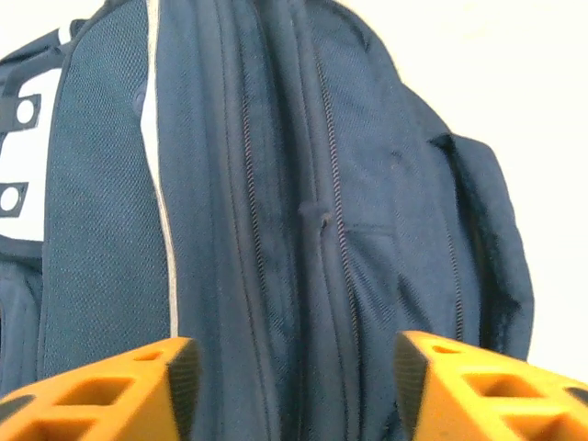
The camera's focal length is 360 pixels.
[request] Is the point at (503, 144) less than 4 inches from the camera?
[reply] no
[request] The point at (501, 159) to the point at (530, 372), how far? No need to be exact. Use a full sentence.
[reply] From the point at (501, 159) to the point at (530, 372) it is 8 inches.
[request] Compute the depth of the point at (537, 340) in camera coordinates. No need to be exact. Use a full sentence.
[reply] In camera coordinates, the point at (537, 340) has a depth of 8 inches.
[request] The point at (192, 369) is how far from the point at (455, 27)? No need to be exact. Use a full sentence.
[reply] Measured point to point, the point at (455, 27) and the point at (192, 369) are 12 inches apart.
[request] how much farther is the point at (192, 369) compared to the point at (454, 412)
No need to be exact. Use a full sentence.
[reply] Along the viewing axis, the point at (192, 369) lies beyond the point at (454, 412) by 1 inch.
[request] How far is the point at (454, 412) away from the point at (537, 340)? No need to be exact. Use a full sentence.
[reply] The point at (454, 412) and the point at (537, 340) are 8 inches apart.
